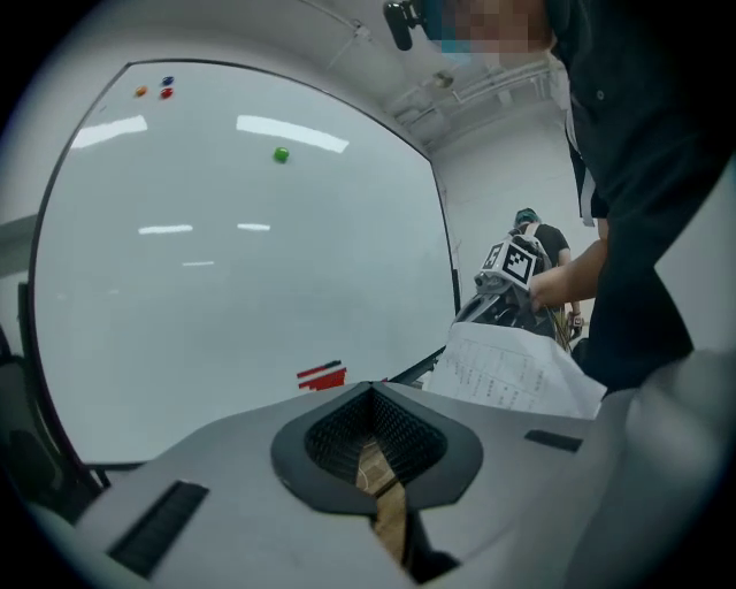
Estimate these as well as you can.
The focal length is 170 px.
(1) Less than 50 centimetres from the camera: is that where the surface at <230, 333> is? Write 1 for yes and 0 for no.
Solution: 1
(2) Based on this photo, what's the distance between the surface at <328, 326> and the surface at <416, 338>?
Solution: I get 26.7 centimetres.
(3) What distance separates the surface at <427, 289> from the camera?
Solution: I'd say 50.9 centimetres.
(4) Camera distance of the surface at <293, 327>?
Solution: 25.1 centimetres or so.
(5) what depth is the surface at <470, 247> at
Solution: The camera is 189.6 centimetres from the surface at <470, 247>.
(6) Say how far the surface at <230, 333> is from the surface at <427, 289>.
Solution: About 48.4 centimetres, straight-line.
